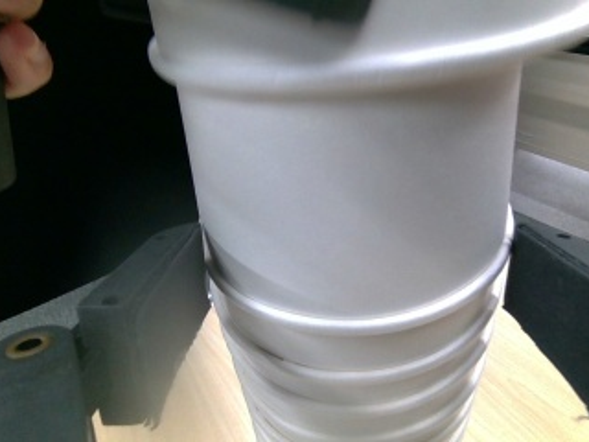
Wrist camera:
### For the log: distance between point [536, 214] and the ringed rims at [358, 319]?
As the crow flies, point [536, 214] to the ringed rims at [358, 319] is 1672 mm.

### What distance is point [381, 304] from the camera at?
The camera sees point [381, 304] at a depth of 74 mm.

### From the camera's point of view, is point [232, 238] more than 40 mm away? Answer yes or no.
yes

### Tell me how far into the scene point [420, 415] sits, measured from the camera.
Along the camera's viewing axis, point [420, 415] is 91 mm out.

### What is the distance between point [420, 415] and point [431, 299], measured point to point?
Straight-line distance, point [420, 415] to point [431, 299]: 34 mm.

